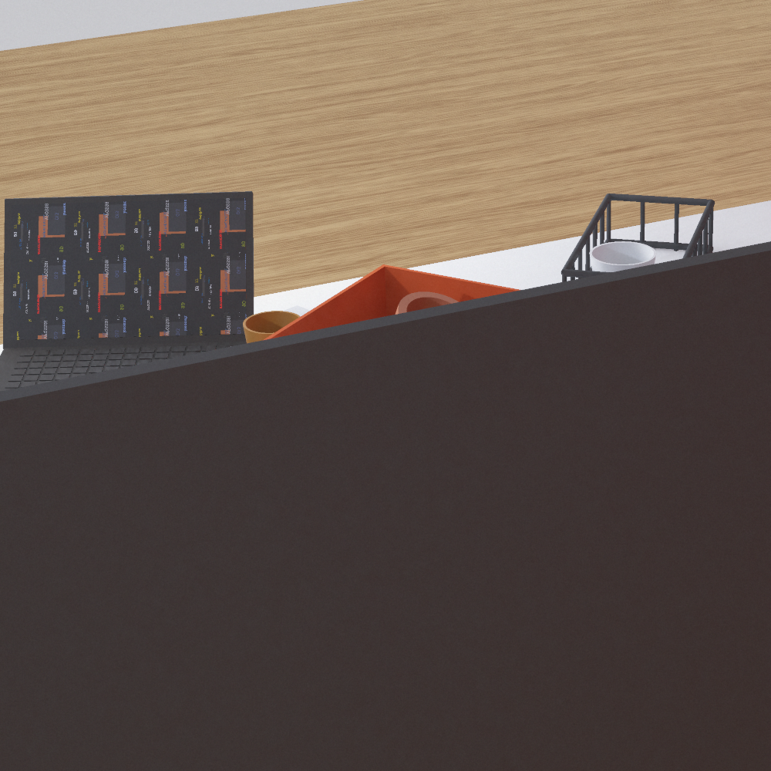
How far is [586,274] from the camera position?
8.418ft

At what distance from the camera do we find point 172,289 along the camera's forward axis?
258.8 cm

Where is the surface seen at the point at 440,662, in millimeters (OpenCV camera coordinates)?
(52, 263, 1953)

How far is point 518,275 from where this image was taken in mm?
2771

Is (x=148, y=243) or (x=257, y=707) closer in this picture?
(x=257, y=707)

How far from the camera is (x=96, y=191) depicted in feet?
17.650

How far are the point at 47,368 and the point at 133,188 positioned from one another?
2926 mm

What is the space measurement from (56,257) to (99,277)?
0.062 metres

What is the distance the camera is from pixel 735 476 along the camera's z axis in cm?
200.5

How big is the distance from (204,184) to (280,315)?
2989 mm

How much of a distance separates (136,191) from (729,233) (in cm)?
274.7

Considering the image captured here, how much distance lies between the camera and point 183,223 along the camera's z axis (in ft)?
8.535

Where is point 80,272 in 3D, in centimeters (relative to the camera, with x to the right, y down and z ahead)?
(-38.5, -14.3, 259.6)

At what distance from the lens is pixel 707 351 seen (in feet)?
6.350

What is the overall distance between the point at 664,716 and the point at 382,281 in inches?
26.71

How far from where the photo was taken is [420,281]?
247.2 centimetres

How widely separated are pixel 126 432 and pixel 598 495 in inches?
18.82

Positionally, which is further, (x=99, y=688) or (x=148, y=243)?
(x=148, y=243)

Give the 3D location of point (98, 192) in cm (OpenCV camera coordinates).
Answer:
(-75.1, -50.5, 537.4)

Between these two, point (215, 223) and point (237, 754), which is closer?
point (237, 754)

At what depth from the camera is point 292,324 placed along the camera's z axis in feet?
7.668
